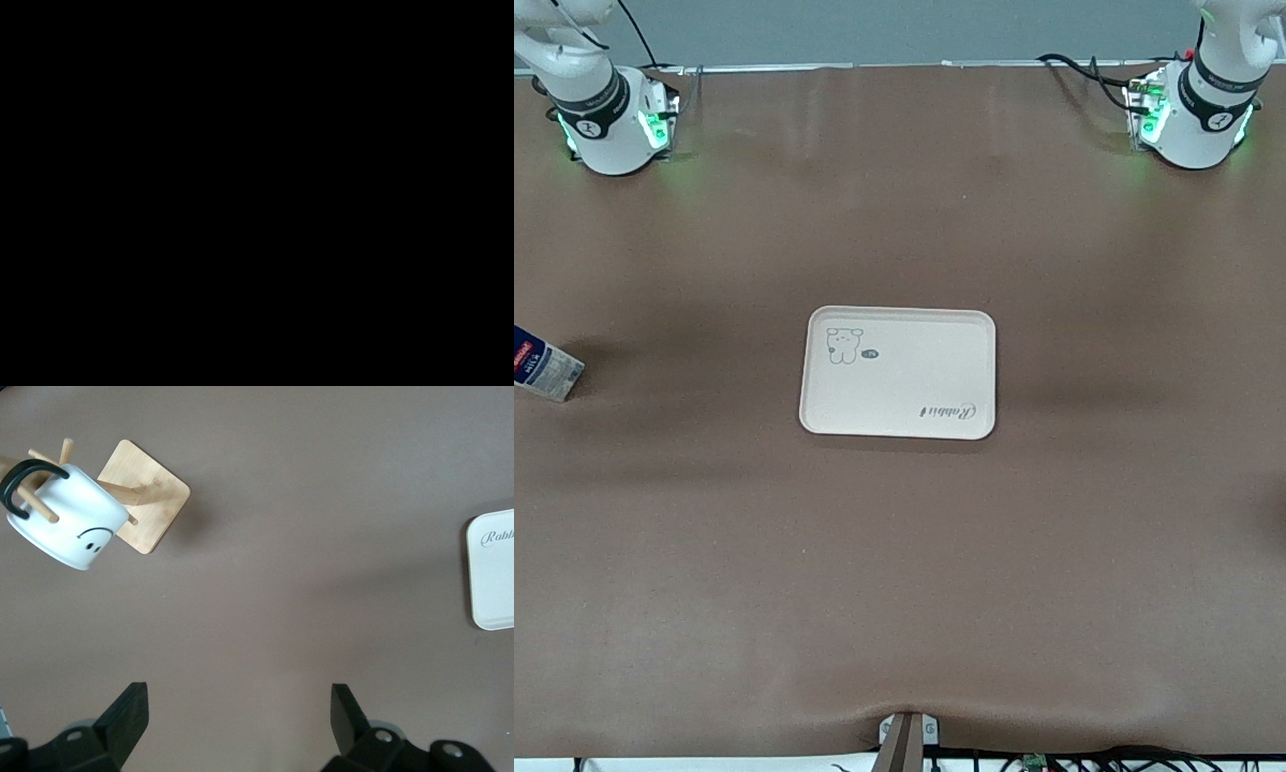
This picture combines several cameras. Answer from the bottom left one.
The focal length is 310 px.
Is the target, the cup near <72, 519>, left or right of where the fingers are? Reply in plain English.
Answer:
Measured against the claw, the cup near <72, 519> lies left.
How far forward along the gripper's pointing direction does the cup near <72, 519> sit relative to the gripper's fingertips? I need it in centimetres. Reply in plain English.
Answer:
The approach-axis offset between the TCP and the cup near <72, 519> is 16.7 centimetres.
